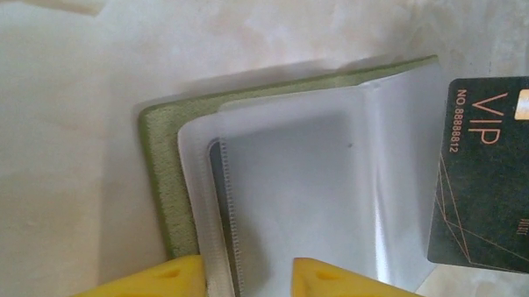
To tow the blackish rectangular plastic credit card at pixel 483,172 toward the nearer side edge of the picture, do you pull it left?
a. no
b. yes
a
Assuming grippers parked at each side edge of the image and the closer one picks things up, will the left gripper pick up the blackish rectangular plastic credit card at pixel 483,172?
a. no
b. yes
a
